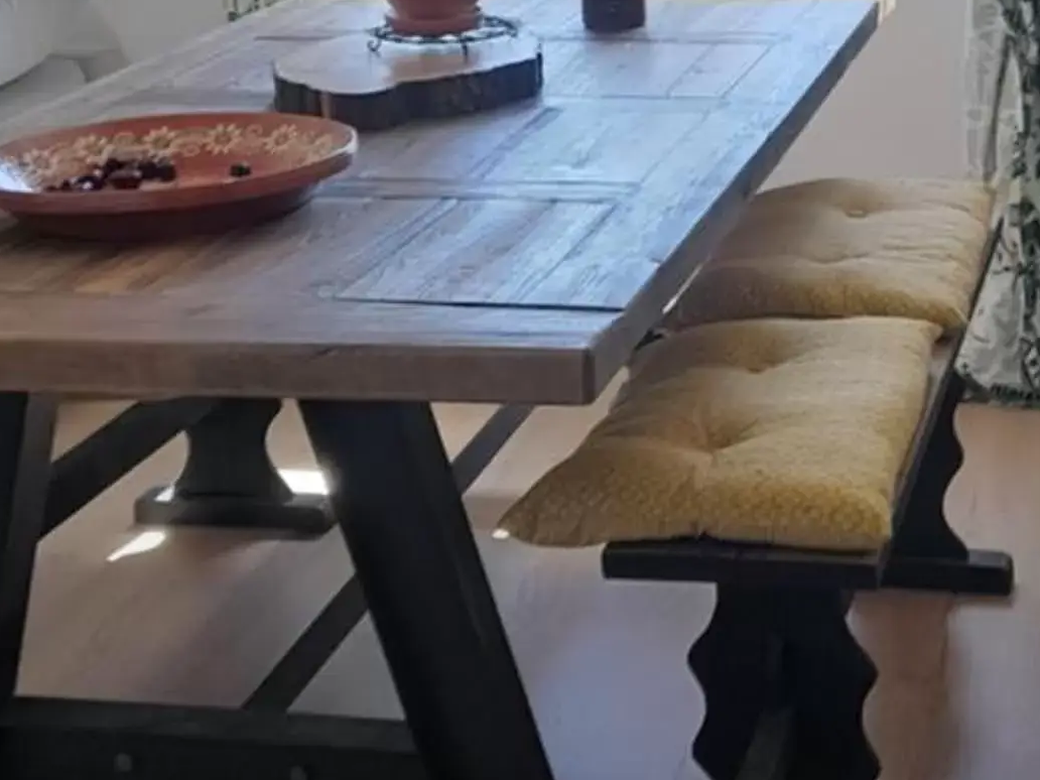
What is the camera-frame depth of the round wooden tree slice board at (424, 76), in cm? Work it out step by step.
Edge pixels: (272, 86), (543, 79)
Real size parallel to the image plane ≈ 33.0 cm
Size in the image = √((543 − 272)² + (86 − 79)²) = 271 px
Focal length ≈ 2170 px
Depth = focal length × real size ÷ size in the image = 2170 × 33.0 ÷ 271 = 264.2 cm
